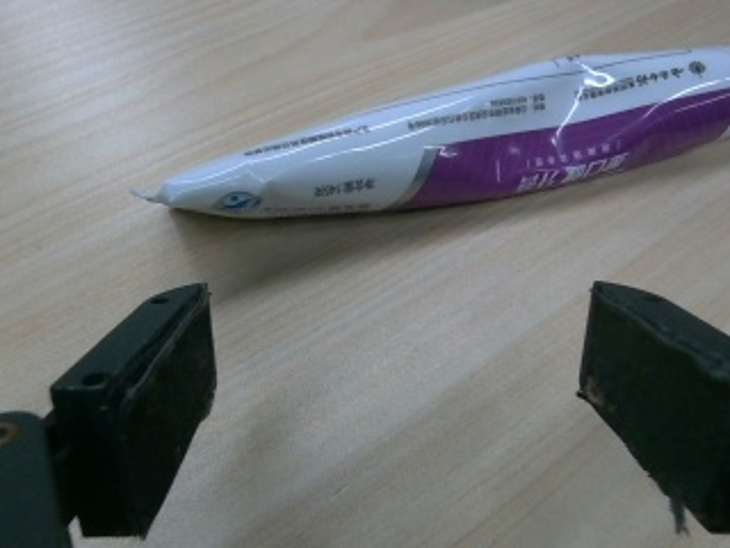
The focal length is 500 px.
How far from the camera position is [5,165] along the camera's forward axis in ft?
0.538

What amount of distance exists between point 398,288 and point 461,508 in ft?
0.191

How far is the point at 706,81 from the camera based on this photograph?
5.85 inches

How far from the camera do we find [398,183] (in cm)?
13.8

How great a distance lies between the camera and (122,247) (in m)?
0.147

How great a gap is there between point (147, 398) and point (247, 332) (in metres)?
0.066

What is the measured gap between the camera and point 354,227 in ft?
0.500

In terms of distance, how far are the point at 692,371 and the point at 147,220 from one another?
0.473ft

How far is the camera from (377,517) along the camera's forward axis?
0.362 feet

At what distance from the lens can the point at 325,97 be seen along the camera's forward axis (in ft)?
0.602

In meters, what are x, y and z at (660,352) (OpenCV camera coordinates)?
(0.044, 0.012, 0.073)

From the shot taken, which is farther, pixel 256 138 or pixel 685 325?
pixel 256 138

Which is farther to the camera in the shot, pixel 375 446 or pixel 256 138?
pixel 256 138

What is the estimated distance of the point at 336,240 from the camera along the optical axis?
0.491ft

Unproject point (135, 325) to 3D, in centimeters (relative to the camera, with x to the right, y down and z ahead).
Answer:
(-3.6, 0.8, 7.7)

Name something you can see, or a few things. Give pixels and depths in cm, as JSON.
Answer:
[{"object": "tube", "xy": [482, 135], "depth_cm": 14.2}]

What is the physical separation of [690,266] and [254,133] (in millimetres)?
145

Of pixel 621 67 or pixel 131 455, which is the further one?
pixel 621 67
